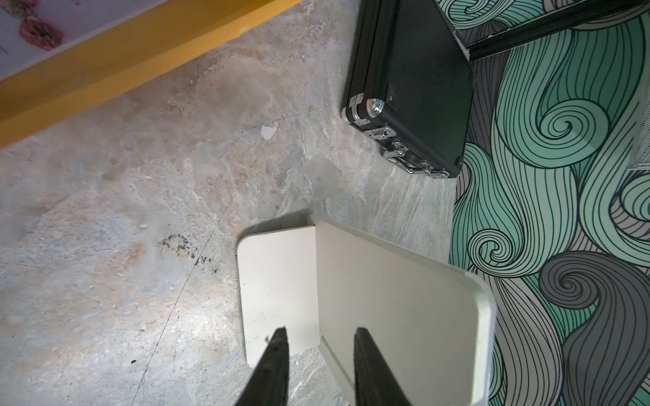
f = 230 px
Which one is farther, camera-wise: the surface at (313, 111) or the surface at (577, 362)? The surface at (577, 362)
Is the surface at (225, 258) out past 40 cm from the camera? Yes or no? No
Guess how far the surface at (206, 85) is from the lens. 21.2 cm
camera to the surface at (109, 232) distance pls 17.8 cm
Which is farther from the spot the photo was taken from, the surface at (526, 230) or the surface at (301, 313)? The surface at (526, 230)
